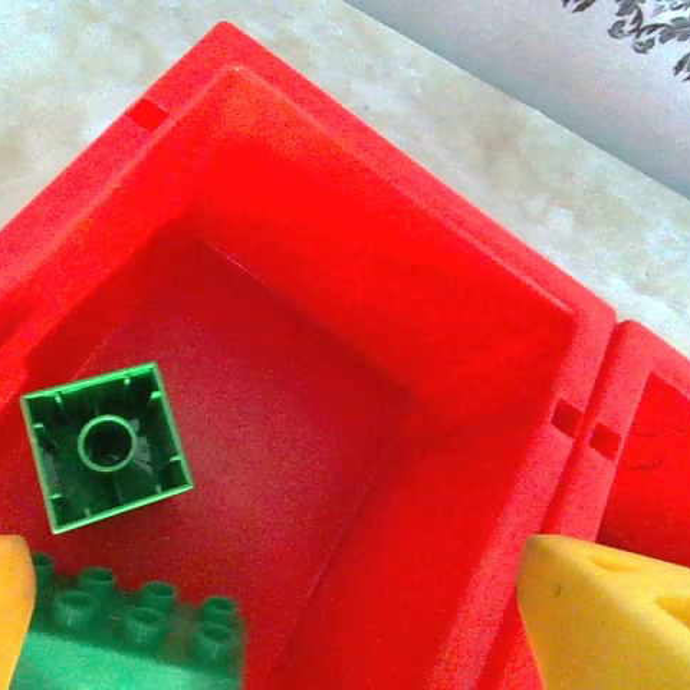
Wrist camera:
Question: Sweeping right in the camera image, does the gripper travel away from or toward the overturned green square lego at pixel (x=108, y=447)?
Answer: away from

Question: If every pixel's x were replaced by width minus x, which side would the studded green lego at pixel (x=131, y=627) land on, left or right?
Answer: right

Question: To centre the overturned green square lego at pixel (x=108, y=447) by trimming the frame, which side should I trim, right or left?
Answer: right

